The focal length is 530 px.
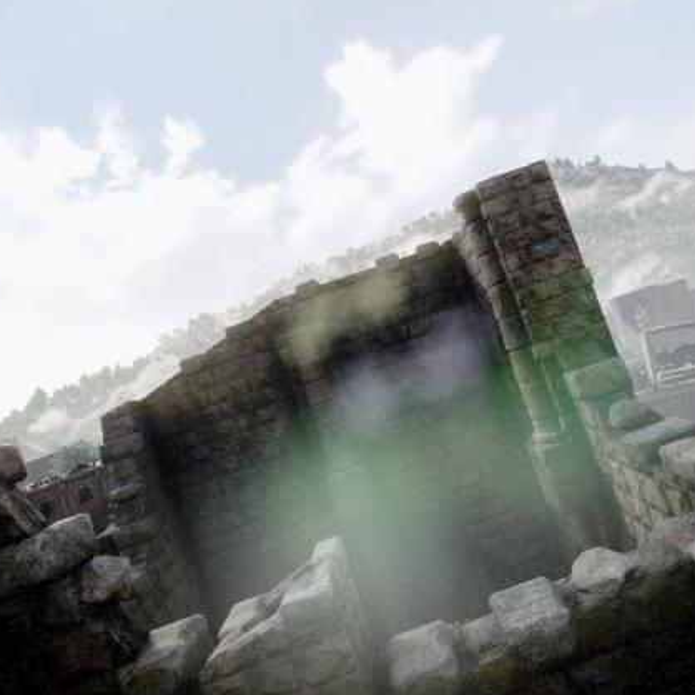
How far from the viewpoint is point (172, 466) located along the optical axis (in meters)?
14.6

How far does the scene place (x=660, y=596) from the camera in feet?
15.7

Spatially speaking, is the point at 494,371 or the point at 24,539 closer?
the point at 24,539

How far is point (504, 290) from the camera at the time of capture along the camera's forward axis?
31.1ft

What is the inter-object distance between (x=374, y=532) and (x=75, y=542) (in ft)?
31.0

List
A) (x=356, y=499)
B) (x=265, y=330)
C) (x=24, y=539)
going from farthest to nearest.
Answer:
(x=265, y=330) → (x=356, y=499) → (x=24, y=539)

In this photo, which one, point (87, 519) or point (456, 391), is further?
point (456, 391)

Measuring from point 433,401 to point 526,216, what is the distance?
20.9 feet

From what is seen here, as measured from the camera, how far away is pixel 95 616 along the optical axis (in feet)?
16.8

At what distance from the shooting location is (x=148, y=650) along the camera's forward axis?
208 inches

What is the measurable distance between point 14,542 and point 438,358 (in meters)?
10.8

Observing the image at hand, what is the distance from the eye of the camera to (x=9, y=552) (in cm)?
511

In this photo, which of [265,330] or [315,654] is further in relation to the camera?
[265,330]

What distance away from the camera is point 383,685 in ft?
17.4

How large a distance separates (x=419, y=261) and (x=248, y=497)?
786cm

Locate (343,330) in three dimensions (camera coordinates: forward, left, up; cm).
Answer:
(1439, 9, 48)

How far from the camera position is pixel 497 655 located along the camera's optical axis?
16.3 feet

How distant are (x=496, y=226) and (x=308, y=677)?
735 centimetres

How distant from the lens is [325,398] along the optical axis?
13.8 m

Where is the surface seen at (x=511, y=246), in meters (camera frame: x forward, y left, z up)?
(9.19, -2.89, 1.77)

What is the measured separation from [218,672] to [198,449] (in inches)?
406

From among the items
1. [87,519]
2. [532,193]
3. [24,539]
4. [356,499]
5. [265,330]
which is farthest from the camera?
[265,330]

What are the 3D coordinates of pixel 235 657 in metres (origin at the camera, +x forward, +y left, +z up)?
(4.67, 0.96, -2.67)
